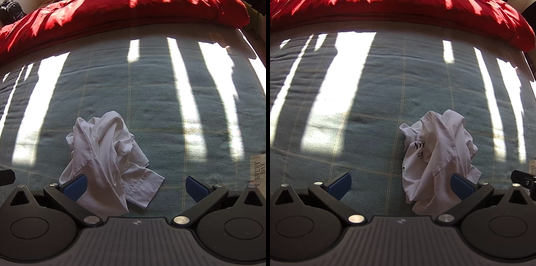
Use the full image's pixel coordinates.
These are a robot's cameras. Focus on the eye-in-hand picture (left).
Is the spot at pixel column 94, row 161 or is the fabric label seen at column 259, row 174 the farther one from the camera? The fabric label seen at column 259, row 174
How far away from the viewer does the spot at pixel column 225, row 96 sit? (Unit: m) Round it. About 0.42 meters
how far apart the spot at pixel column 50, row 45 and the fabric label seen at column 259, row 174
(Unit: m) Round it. About 1.06 meters
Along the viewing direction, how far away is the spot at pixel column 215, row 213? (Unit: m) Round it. About 0.06 meters
